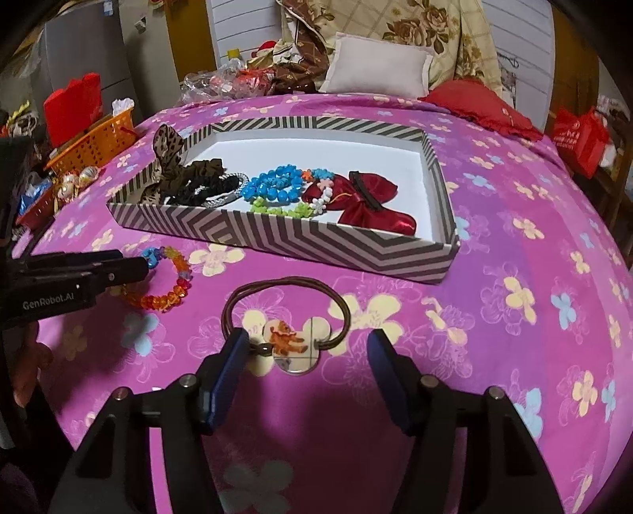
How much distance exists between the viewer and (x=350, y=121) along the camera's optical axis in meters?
0.270

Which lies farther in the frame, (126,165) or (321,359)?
(126,165)

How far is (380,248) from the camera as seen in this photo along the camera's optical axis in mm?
132

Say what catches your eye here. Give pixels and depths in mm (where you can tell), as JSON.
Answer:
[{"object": "crinkly plastic bag", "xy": [214, 85], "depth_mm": 770}, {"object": "pink flowery sheet", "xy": [514, 277]}]

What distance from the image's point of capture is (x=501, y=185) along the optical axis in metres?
0.226

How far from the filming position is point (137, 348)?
0.129 meters

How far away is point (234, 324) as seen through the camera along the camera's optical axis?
13.8cm

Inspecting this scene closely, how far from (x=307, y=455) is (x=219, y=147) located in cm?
39.1

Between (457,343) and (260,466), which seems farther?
(457,343)

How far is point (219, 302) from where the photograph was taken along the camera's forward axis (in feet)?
0.489

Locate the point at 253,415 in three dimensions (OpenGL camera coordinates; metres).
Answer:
(-0.026, -0.072, -0.103)

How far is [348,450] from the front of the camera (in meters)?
0.089

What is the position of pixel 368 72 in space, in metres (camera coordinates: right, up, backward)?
(0.231, 0.728, -0.644)

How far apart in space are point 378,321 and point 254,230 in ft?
0.312

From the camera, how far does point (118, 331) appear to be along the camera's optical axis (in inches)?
5.41

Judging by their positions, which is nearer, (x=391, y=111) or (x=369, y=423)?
(x=369, y=423)

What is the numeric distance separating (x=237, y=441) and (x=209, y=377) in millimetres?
48

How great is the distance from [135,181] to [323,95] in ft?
1.755
